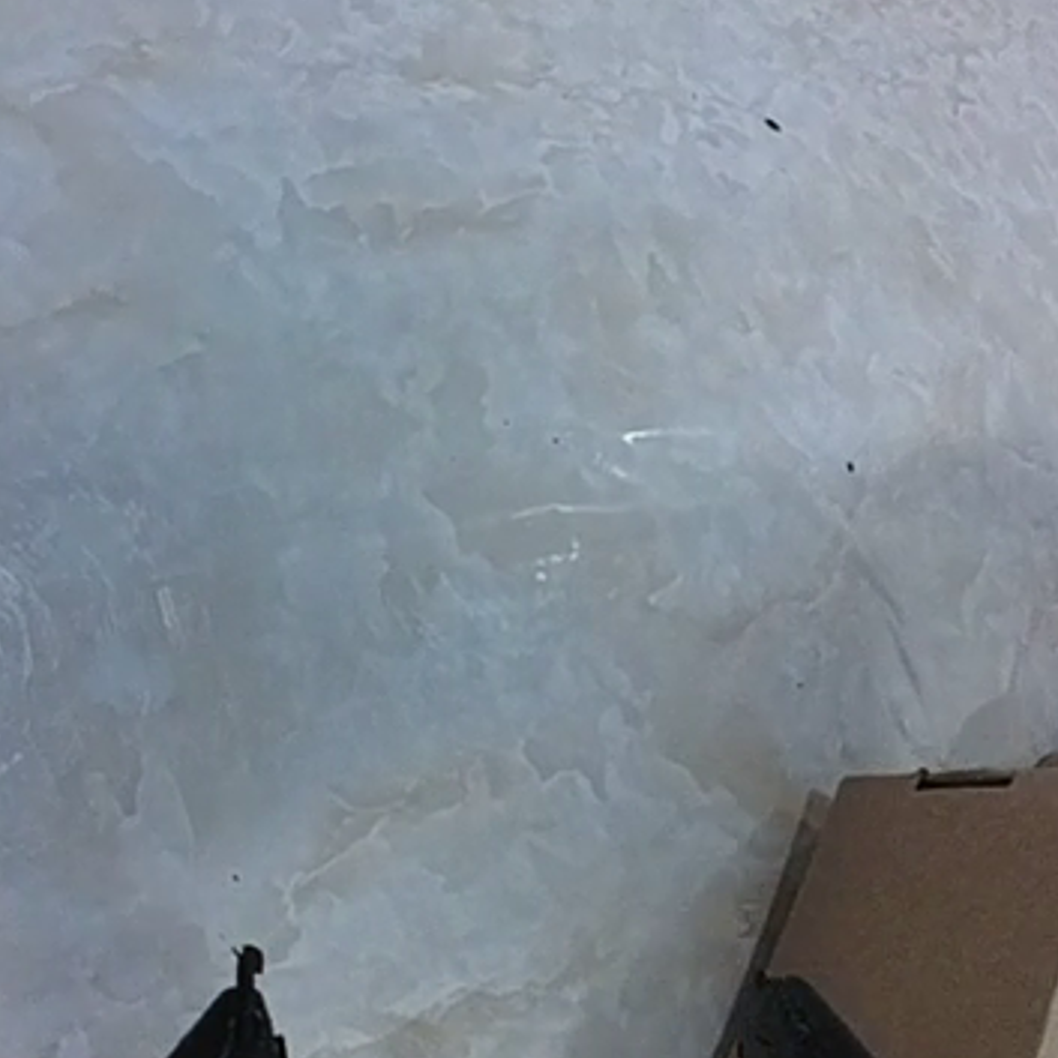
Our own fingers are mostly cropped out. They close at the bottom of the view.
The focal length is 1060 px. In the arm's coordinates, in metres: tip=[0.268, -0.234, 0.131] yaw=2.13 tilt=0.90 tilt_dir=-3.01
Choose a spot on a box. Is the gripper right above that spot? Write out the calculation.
Box: at (1008, 930)
Where the gripper would land: (231, 939)
Offset right in the image ≈ 0.135 m
Offset up in the image ≈ -0.004 m
Image right, in the arm's axes = (cos(yaw), sin(yaw)) = (cos(2.13), sin(2.13)) = (-0.531, 0.848)
Image up, in the arm's axes = (-sin(yaw), cos(yaw)) = (-0.848, -0.531)
Move = offset right × image right + offset up × image up = 0.135 × (-0.531, 0.848) + (-0.004) × (-0.848, -0.531) = (-0.068, 0.117) m
New position = tip + move = (0.268, -0.234) + (-0.068, 0.117) = (0.200, -0.117) m
Length of the move = √((-0.068)² + 0.117²) = 0.135 m
Lined up (within 0.02 m)? 0.135 ≥ 0.02, so no
